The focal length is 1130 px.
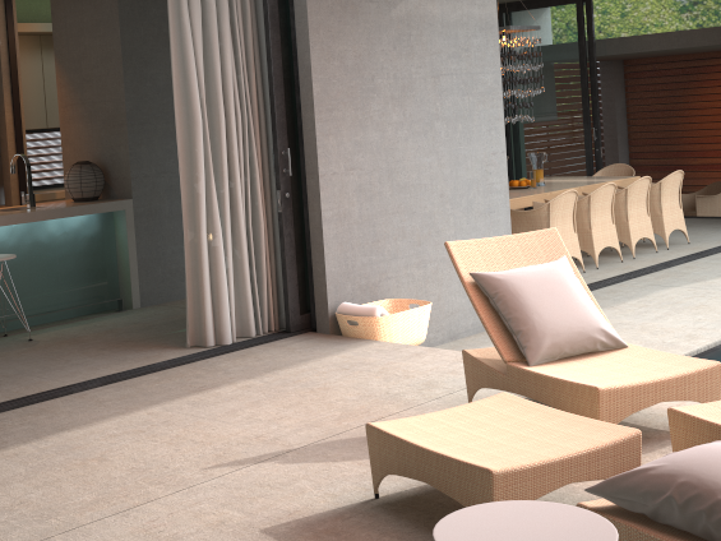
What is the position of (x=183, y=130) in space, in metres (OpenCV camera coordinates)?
(-1.17, -0.92, 7.37)

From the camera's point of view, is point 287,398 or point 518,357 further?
point 287,398

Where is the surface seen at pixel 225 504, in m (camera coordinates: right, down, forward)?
(-0.54, 0.92, 4.57)

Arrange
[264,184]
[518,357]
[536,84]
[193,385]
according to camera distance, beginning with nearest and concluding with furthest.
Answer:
[518,357] → [193,385] → [264,184] → [536,84]

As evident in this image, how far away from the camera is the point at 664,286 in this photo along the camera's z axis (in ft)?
35.1

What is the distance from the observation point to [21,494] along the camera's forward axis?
481 centimetres

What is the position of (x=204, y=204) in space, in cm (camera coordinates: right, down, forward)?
(-103, -43, 742)

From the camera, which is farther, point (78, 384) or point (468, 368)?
point (78, 384)

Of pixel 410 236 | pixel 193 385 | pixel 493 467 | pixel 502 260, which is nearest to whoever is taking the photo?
pixel 493 467

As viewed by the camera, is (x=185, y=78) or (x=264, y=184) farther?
(x=264, y=184)

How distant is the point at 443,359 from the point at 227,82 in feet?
7.63

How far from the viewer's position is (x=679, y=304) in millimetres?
9782

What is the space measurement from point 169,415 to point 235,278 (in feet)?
6.24

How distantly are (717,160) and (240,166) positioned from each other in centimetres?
1346

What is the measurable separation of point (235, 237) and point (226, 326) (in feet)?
1.97

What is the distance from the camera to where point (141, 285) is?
9.25 m

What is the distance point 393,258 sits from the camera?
8.28m

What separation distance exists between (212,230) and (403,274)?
1.61 metres

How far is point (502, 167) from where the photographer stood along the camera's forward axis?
30.2ft

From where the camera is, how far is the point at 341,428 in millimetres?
5557

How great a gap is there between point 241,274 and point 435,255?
1.68 m

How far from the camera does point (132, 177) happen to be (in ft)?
29.9

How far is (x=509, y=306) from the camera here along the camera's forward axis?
5.53 metres
